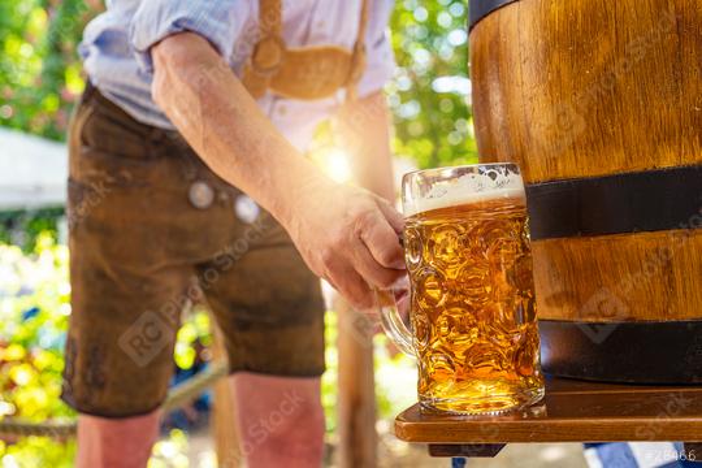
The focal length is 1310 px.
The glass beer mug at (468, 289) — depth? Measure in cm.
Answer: 111.7
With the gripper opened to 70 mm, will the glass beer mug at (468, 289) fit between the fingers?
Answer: No
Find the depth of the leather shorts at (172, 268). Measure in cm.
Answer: 189.3
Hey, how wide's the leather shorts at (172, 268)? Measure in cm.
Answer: 43.1
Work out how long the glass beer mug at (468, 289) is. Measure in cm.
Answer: 21.0
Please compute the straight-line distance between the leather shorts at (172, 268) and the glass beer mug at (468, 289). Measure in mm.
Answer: 855
